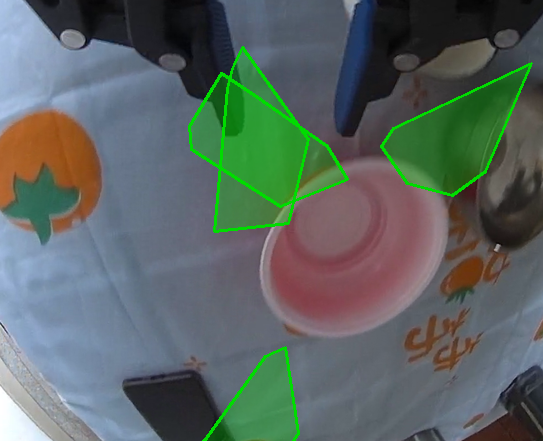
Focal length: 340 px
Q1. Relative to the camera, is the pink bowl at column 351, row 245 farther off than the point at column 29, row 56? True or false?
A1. True

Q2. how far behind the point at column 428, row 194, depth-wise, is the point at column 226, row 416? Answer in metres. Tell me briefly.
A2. by 0.135 metres

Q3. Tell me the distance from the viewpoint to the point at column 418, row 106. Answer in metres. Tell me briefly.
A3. Around 0.205 metres.

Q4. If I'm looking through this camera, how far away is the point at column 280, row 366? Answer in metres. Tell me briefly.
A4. Close to 0.289 metres.

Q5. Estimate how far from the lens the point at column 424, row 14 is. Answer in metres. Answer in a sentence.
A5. That's 0.058 metres.

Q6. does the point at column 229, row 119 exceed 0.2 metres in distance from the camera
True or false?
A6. False

